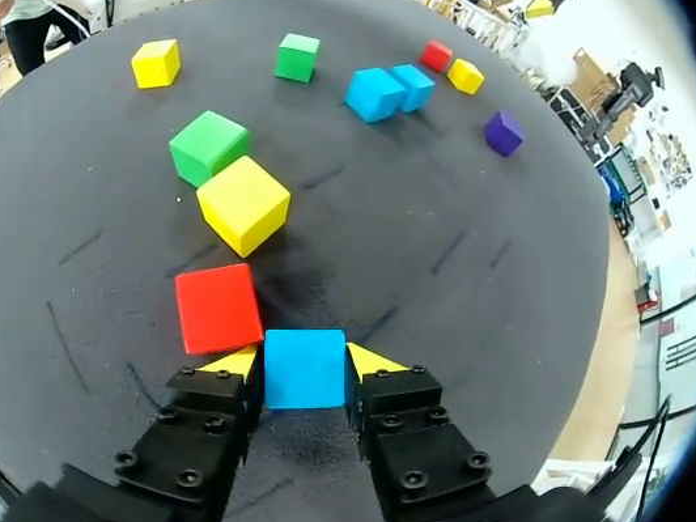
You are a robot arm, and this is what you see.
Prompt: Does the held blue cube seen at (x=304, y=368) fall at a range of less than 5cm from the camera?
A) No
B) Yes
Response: A

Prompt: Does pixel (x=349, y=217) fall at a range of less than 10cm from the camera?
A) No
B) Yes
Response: A

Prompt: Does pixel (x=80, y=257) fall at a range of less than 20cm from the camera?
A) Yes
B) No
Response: A

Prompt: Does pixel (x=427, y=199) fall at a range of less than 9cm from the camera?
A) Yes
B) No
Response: B

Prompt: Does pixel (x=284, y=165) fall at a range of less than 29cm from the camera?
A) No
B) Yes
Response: B

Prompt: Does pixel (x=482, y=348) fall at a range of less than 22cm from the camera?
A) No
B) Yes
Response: B

